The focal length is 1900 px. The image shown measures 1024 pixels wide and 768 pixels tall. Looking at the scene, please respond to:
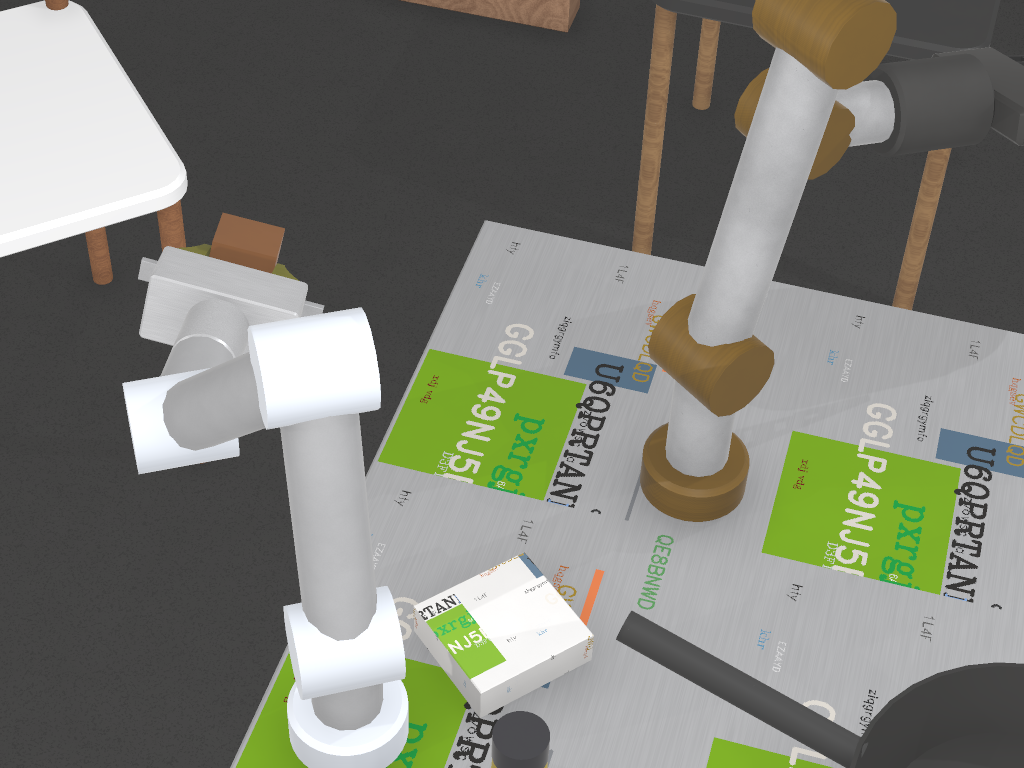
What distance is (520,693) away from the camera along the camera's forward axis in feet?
4.17

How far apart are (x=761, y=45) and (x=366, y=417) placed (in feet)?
3.46

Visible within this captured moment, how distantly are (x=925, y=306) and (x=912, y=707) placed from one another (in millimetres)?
1532

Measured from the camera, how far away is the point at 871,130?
1388 mm

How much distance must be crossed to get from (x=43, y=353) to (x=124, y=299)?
0.477 ft

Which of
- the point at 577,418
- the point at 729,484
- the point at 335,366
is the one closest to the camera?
the point at 335,366

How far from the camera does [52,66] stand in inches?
89.46

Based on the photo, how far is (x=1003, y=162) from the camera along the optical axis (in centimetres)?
293.6

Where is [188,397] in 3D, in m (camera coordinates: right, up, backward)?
(-0.198, -0.008, -1.163)

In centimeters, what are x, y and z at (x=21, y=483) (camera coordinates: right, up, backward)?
(-62.4, -12.7, -241.6)

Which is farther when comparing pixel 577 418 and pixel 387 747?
pixel 577 418

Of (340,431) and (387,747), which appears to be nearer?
(340,431)

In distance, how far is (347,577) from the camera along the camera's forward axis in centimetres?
113.1

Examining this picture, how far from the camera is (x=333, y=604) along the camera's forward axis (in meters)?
1.14

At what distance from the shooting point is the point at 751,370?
1.30 metres

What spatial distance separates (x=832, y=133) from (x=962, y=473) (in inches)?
10.95

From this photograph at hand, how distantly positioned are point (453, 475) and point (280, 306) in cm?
19.2

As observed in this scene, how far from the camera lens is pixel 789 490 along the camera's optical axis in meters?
1.41

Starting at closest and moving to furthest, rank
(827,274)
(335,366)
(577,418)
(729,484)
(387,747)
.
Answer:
(335,366), (387,747), (729,484), (577,418), (827,274)

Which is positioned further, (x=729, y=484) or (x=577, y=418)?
(x=577, y=418)

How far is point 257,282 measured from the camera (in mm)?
1344

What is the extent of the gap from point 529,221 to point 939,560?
59.33 inches

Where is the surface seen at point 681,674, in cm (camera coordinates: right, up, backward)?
(11.0, -18.8, -122.7)
